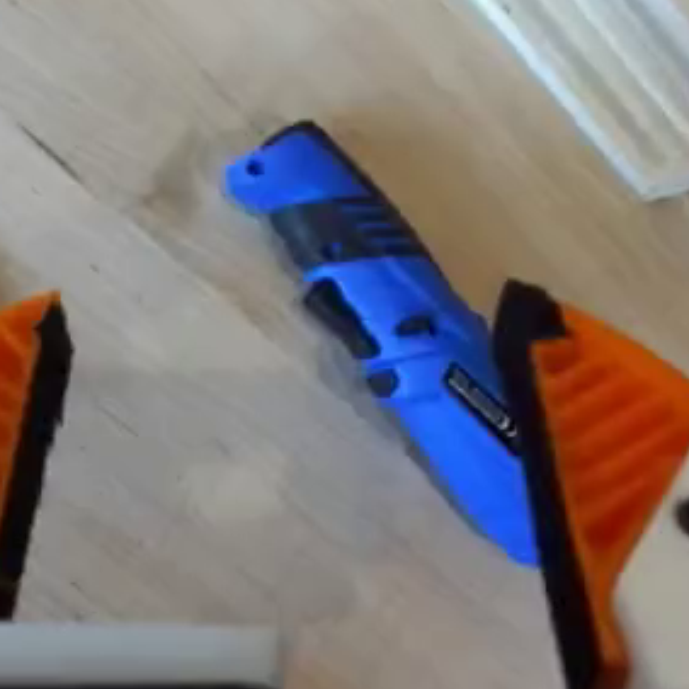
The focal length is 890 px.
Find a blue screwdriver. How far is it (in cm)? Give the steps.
Location: (389, 323)
Opposite edges: (365, 379), (467, 305)
Apparent size = √((467 − 365)² + (379 − 305)²) = 126 px
Real size ≈ 5.0 cm
Distance from the camera = focal length × real size / apparent size = 890 × 5.0 / 126 = 35.3 cm
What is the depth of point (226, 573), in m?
0.35
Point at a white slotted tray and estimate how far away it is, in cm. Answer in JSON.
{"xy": [595, 20], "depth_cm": 41.4}
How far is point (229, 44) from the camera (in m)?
0.38
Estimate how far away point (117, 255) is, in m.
0.35
